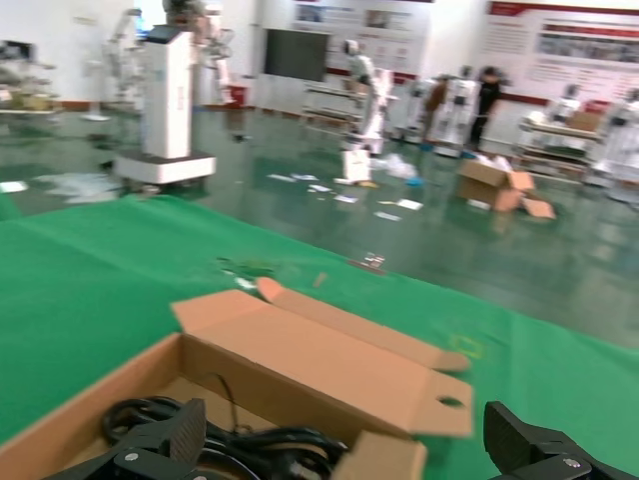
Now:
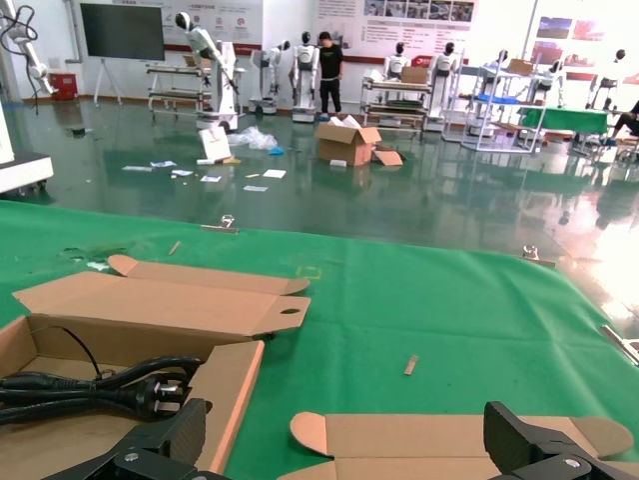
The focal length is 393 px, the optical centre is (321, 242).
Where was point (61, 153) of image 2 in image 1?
[222, 154]
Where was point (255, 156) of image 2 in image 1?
[391, 183]
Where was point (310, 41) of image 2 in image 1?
[469, 75]
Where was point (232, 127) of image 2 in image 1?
[374, 151]
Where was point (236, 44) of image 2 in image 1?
[393, 73]
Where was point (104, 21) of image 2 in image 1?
[279, 44]
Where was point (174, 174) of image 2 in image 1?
[312, 188]
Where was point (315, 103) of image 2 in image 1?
[462, 138]
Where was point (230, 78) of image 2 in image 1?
[381, 104]
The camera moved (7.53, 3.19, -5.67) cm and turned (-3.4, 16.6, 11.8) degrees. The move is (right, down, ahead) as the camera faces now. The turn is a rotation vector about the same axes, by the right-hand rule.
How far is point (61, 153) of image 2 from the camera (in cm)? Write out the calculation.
Same point in image 1: (222, 154)
Lens distortion: small
Without the rotation = (222, 154) rotated by (3.4, -16.6, -11.8) degrees = (63, 154)
Disparity in x = 63 - 61 = 2 px, too small to triangulate
Estimated depth: about 378.5 cm
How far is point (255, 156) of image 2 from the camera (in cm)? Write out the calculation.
Same point in image 1: (391, 183)
Lens distortion: small
Without the rotation = (391, 183) rotated by (3.4, -16.6, -11.8) degrees = (261, 158)
Disparity in x = 261 - 255 = 6 px, too small to triangulate
Estimated depth: about 421.0 cm
